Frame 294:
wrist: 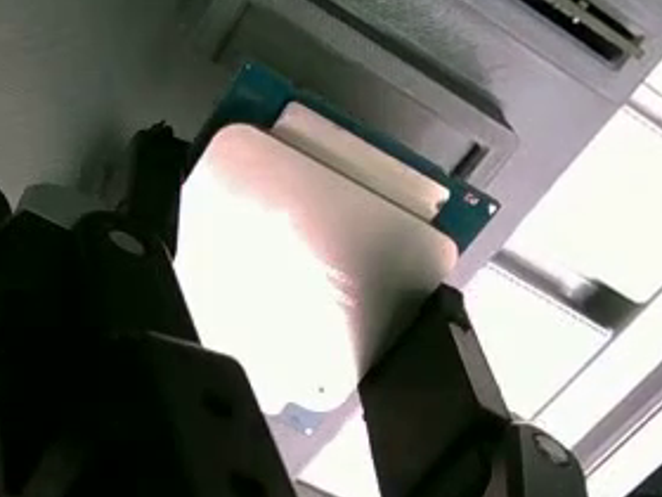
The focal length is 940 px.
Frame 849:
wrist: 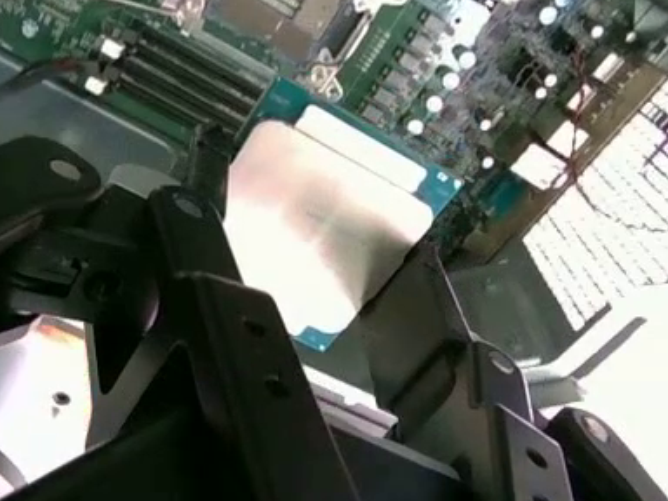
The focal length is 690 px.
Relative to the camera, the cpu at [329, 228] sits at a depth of 6 inches.
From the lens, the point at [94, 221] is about 4 inches away.
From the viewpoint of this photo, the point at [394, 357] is 6 inches away.
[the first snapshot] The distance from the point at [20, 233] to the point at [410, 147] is 3 inches.
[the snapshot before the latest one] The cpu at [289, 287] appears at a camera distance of 6 inches.
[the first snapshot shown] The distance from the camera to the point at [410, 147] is 7 inches.
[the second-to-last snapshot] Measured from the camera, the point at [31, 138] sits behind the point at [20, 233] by 2 inches.
